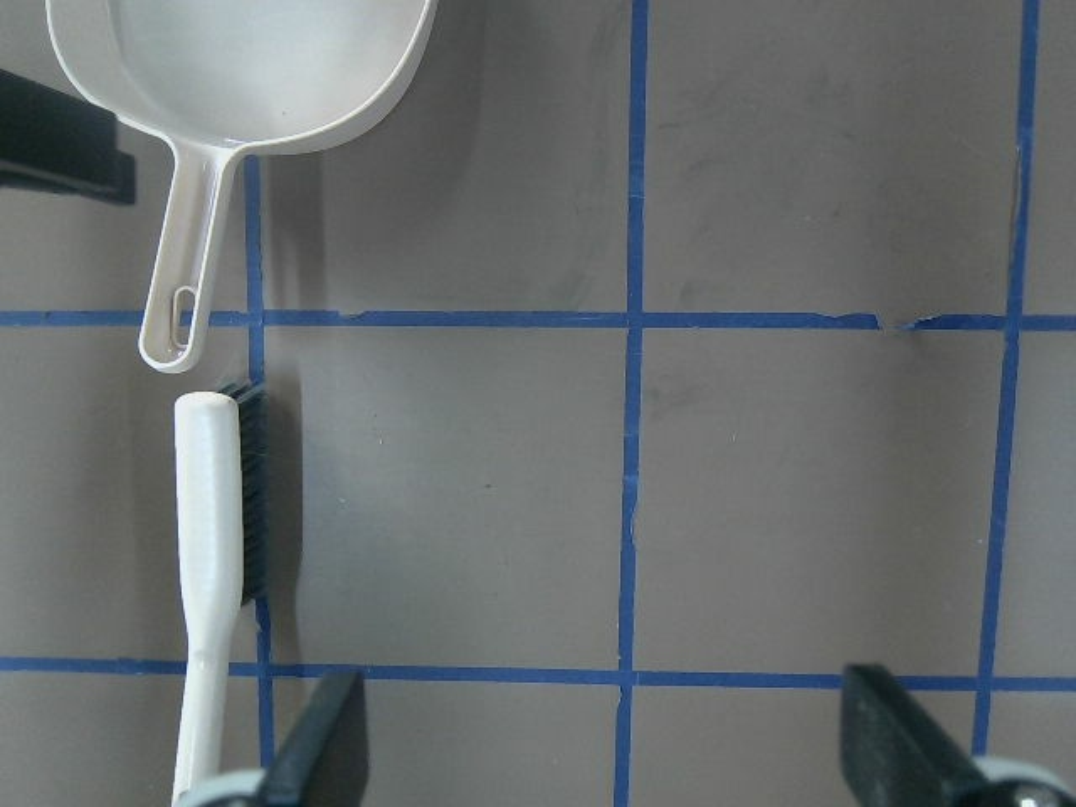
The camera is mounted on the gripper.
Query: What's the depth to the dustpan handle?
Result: 17.7 inches
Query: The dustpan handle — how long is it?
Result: 5.1 inches
